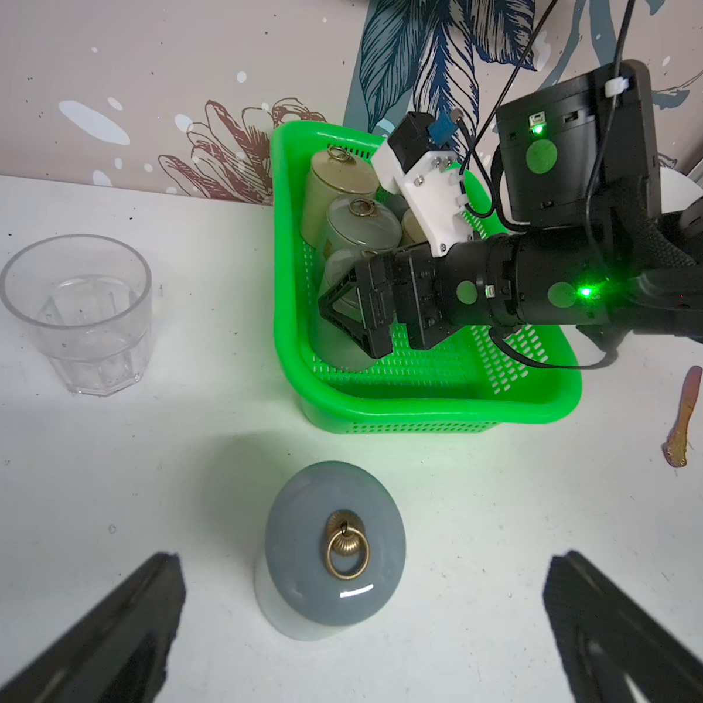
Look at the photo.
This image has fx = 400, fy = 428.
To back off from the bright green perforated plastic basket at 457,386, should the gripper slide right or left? left
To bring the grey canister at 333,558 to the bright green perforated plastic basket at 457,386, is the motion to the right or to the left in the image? right
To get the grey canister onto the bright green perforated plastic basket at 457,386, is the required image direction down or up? up
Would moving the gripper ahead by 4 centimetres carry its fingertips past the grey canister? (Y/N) N
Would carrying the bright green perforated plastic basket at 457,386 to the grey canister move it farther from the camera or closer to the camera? closer
